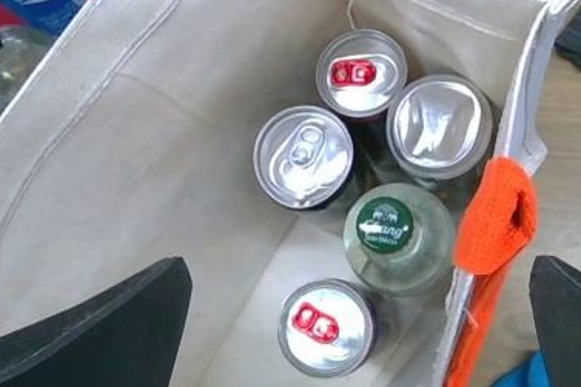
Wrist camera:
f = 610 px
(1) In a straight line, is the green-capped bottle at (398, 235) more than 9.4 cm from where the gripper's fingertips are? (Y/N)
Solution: Y
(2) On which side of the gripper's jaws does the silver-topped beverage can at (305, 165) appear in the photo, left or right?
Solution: left
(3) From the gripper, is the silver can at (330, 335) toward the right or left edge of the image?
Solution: left
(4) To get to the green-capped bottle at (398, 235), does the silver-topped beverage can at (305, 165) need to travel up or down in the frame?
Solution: down
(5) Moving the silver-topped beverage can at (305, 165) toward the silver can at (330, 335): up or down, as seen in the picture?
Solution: down
